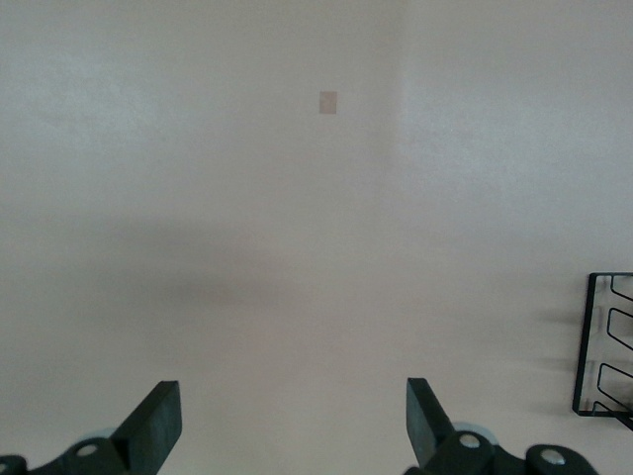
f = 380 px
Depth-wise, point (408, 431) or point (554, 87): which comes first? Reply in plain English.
It looks like point (408, 431) is nearer.
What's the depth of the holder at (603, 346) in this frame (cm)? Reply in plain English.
It's about 58.3cm away.
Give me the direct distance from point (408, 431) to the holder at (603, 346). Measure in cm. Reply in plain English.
Just about 60.1cm.
